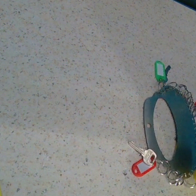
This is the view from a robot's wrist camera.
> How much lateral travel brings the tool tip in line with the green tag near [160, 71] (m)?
From here, 0.111 m to the right.
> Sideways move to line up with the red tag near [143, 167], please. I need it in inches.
2.5 in to the right, approximately.
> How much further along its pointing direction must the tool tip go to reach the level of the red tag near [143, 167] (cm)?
Around 18.9 cm forward.
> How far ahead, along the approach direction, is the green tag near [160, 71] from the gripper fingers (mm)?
Around 340 mm to go.
